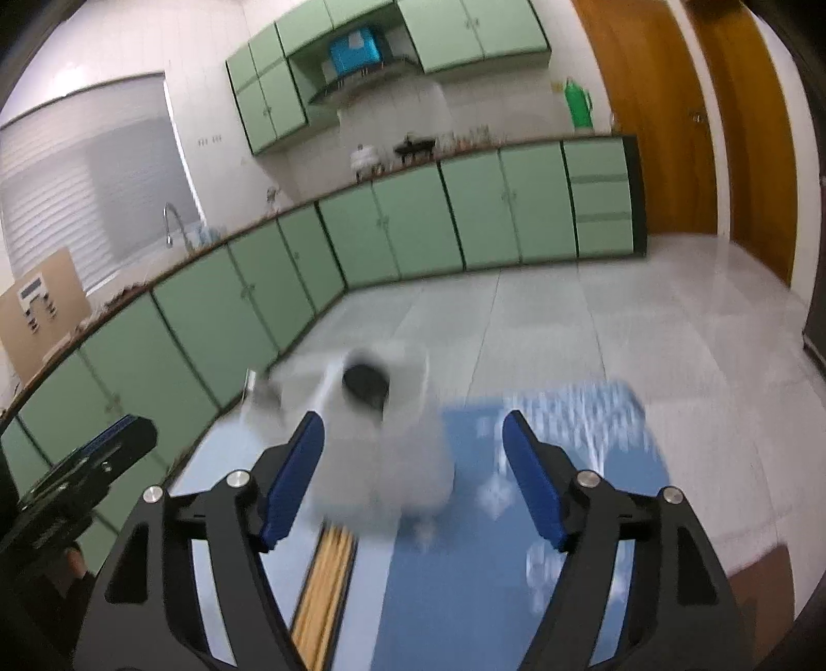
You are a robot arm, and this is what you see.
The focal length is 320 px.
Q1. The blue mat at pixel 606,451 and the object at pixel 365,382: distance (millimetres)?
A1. about 216 millimetres

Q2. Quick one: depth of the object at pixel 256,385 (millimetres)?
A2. about 244 millimetres

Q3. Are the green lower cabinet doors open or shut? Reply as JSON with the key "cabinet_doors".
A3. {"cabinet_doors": "shut"}

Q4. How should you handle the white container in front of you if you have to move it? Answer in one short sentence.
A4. Grip it gently by its sides and keep it upright so nothing inside falls out.

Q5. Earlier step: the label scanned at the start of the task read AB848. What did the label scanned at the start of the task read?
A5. It read AB848.

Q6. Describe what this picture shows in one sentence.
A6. A black gripper with blue pads points at a blurry white container on a blue patterned surface, in a tiled kitchen with light green cabinets and wooden doors.

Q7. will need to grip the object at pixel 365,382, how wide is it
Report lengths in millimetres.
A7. about 38 millimetres

